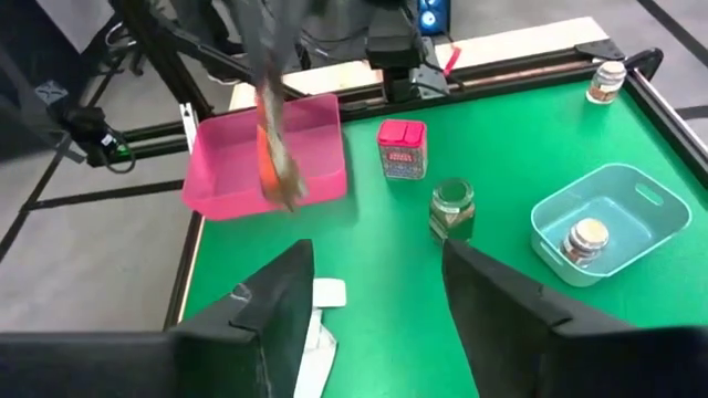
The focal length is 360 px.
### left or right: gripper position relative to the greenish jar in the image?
Left.

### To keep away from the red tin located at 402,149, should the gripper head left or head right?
Left.

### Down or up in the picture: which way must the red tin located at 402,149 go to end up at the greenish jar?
Down.

